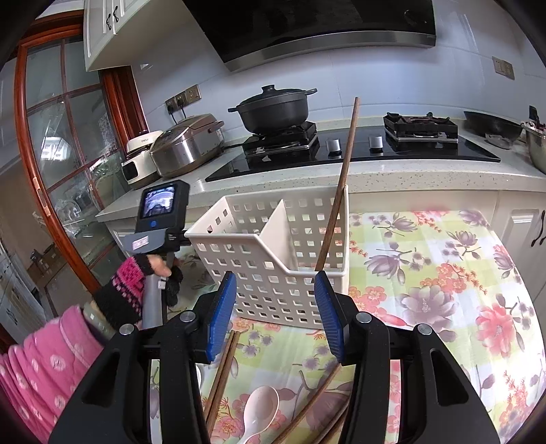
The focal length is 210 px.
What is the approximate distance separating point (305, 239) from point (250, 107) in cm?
48.3

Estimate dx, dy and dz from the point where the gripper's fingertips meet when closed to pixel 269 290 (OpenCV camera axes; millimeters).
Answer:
(-6, 28, 76)

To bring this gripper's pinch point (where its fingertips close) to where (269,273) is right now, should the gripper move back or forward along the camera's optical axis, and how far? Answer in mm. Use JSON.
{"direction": "forward", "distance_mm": 58}

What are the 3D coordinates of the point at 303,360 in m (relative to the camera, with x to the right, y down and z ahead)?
(0.033, 0.150, 0.199)

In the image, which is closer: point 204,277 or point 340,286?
point 340,286

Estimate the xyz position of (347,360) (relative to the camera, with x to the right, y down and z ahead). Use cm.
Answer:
(2.9, 5.3, 6.7)

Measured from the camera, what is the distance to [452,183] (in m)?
0.289

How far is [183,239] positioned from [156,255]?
4.7 cm

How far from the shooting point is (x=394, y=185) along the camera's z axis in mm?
339

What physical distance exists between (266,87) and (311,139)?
23.5cm

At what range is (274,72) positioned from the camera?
765 mm

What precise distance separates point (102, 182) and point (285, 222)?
1.572m

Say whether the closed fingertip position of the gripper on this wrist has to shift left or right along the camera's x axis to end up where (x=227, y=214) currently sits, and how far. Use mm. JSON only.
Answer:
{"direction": "left", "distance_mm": 59}

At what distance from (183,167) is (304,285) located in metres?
0.743

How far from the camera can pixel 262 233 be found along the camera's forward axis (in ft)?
0.603

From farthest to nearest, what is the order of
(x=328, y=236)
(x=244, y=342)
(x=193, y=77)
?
(x=193, y=77), (x=244, y=342), (x=328, y=236)

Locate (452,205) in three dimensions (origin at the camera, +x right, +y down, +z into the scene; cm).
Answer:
(37.6, -4.4, 32.5)

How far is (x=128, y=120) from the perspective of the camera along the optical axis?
103.3 cm

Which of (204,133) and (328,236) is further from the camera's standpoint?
(204,133)

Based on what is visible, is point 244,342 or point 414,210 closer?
point 244,342

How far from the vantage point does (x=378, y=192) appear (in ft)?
1.222

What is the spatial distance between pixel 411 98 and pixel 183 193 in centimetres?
95.1

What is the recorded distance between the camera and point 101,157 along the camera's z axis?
3.392ft

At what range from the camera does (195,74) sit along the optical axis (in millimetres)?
846

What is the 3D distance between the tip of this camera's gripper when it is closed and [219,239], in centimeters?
7.7

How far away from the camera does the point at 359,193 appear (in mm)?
387

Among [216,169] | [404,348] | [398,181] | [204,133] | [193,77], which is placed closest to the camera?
[404,348]
